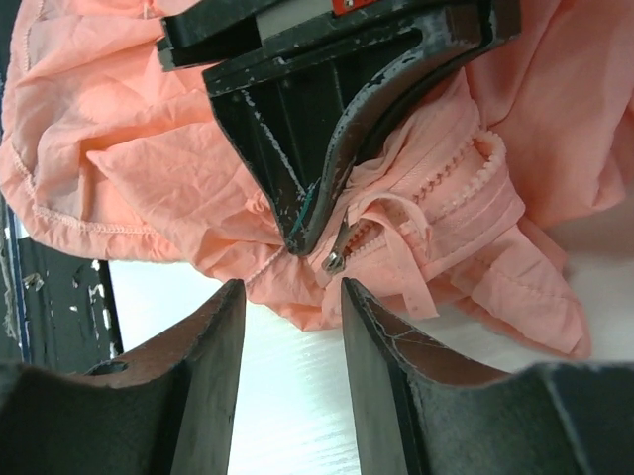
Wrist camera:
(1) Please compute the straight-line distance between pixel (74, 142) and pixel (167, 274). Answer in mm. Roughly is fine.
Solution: Around 93 mm, point to point.
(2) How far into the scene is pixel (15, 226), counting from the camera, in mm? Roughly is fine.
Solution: 265 mm.
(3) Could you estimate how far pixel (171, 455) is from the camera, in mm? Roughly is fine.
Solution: Around 62 mm.
